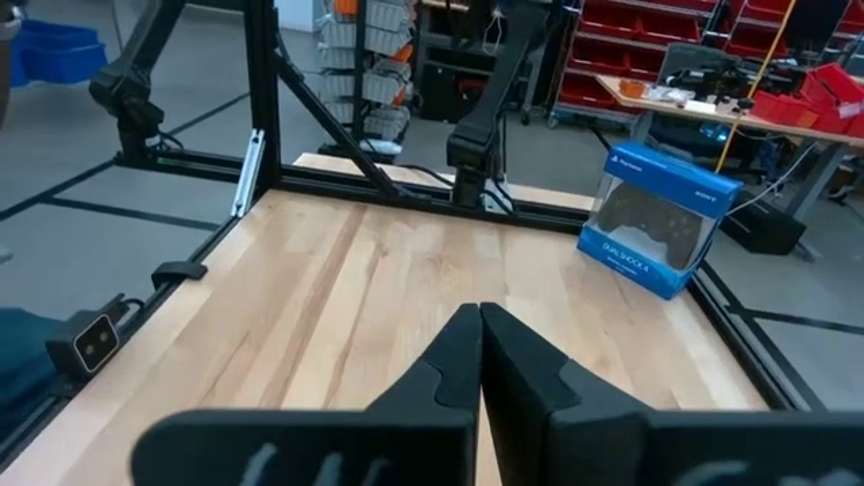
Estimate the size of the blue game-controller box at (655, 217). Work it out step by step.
Real size ≈ 18.9 cm
Edge pixels: (630, 277), (679, 160)
Apparent size = √((679 - 630)² + (277 - 160)²) = 127 px
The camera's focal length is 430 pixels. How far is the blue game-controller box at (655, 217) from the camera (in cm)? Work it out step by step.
Distance from the camera = focal length × real size / apparent size = 430 × 18.9 / 127 = 64.0 cm
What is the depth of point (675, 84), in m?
2.50
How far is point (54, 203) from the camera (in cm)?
213.2
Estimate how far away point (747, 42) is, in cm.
384.8
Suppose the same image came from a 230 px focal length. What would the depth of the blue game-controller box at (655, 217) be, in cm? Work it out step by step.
Distance from the camera = focal length × real size / apparent size = 230 × 18.9 / 127 = 34.2 cm
